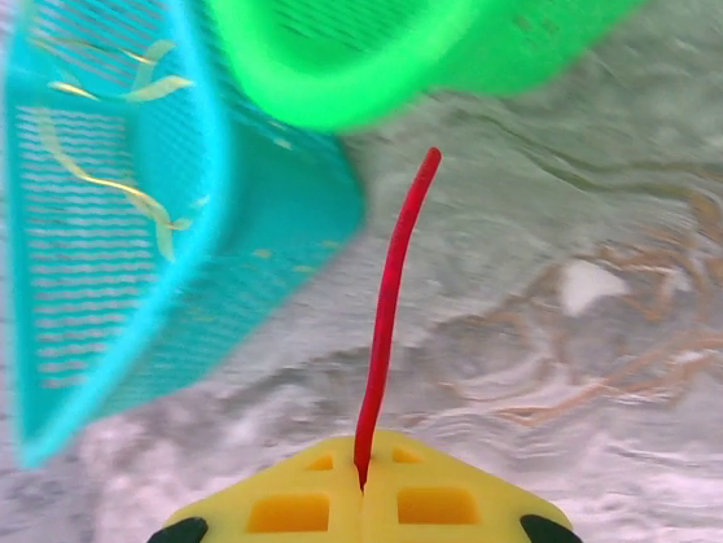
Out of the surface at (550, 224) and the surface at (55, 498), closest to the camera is the surface at (550, 224).
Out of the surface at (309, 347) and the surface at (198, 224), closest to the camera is the surface at (198, 224).
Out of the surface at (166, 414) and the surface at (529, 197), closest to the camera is the surface at (529, 197).
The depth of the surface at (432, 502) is 7.2 cm.
